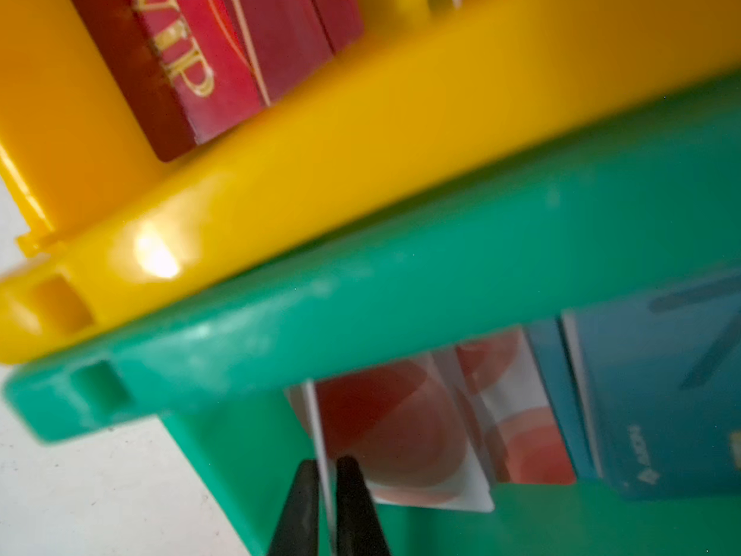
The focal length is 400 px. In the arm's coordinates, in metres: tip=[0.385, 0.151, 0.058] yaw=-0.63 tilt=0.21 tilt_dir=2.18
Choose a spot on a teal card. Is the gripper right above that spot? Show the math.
Teal card: pixel (706, 379)
Where the gripper would land: (351, 361)
Gap right in the image: about 0.079 m
Gap up in the image: about 0.027 m (measured parallel to the ground, though from here the point appears below the landing spot)
Image right, in the arm's axes = (cos(yaw), sin(yaw)) = (cos(-0.63), sin(-0.63)) = (0.808, -0.589)
Image up, in the arm's axes = (-sin(yaw), cos(yaw)) = (0.589, 0.808)
Move = gap right * image right + gap up * image up = 0.079 * (0.808, -0.589) + 0.027 * (0.589, 0.808) = (0.080, -0.025) m
Goal = tip + move = (0.385, 0.151) + (0.080, -0.025) = (0.465, 0.126) m
Length of the move = sqrt(0.080^2 + (-0.025)^2) = 0.084 m
Lined up (within 0.02 m)? 0.084 >= 0.02, so no
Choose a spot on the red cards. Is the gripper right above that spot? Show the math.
Red cards: pixel (176, 52)
Where the gripper would land: (351, 361)
Gap right in the image: about -0.043 m
Gap up in the image: about 0.088 m
Image right, in the arm's axes = (cos(yaw), sin(yaw)) = (cos(-0.63), sin(-0.63)) = (0.808, -0.589)
Image up, in the arm's axes = (-sin(yaw), cos(yaw)) = (0.589, 0.808)
Move = gap right * image right + gap up * image up = -0.043 * (0.808, -0.589) + 0.088 * (0.589, 0.808) = (0.017, 0.096) m
Goal = tip + move = (0.385, 0.151) + (0.017, 0.096) = (0.402, 0.247) m
Length of the move = sqrt(0.017^2 + 0.096^2) = 0.097 m
Lined up (within 0.02 m)? 0.097 >= 0.02, so no
